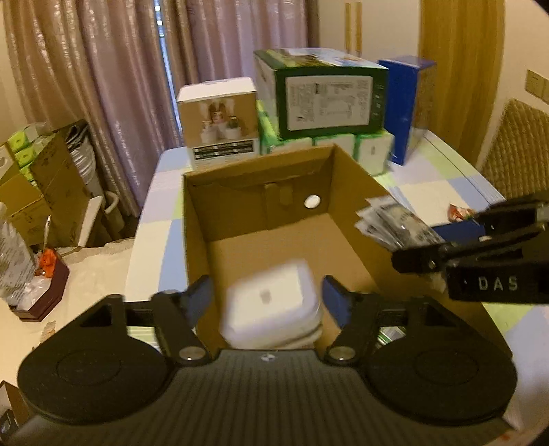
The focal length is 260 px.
more distant: the point at 451,270 or the point at 353,20 = The point at 353,20
the point at 433,118 distance to camera = 68.1 centimeters
the point at 182,318 distance to camera = 7.8 centimeters
depth reading for the point at 151,27 = 91.8 centimeters
closer one (the point at 353,213, the point at 317,111) = The point at 353,213
est. distance the point at 353,20 to the point at 182,318 = 111.7 centimeters
the point at 151,27 to the point at 317,111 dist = 115.1 centimeters
point-to-point distance the point at 433,118–the point at 353,213 = 64.6 centimeters
